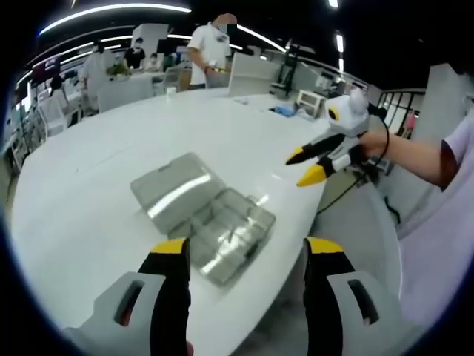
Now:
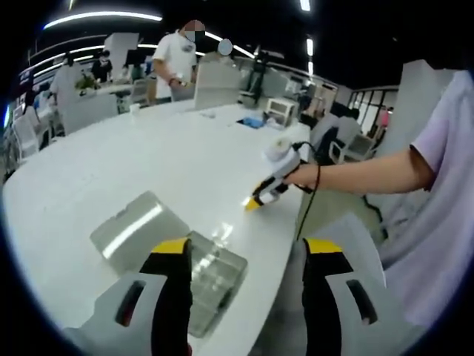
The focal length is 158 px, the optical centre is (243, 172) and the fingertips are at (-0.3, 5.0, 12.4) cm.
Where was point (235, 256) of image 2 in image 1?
[265, 213]
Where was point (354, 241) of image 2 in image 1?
[376, 219]
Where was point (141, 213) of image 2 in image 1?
[184, 169]
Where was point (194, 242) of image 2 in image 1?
[228, 199]
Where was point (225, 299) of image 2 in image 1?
[253, 250]
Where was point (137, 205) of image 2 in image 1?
[180, 163]
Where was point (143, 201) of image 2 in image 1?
[185, 159]
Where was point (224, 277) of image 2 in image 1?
[251, 234]
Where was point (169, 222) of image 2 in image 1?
[208, 179]
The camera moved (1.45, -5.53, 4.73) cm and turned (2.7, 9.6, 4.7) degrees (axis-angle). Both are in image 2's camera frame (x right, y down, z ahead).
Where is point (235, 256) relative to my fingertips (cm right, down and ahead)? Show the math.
Match in image 1: (265, 213)
Lens distortion: too large to triangulate
Depth by eye ≈ 23.7 cm
Right of the camera ≈ -1.3 cm
Down from the camera ≈ 14.1 cm
From the fingertips = (right, down, depth) - fingertips = (-1.3, 14.1, 23.7) - (-0.3, 5.0, 12.4) = (-1.0, 9.1, 11.3) cm
Between the fingers? no
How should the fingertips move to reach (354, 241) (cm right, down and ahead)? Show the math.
Match in image 1: (376, 219)
Lens distortion: too large to triangulate
Depth by eye ≈ 20.5 cm
Right of the camera ≈ 19.3 cm
Down from the camera ≈ 12.0 cm
From the fingertips = (right, down, depth) - fingertips = (19.3, 12.0, 20.5) - (-0.3, 5.0, 12.4) = (19.6, 7.0, 8.1) cm
Between the fingers? no
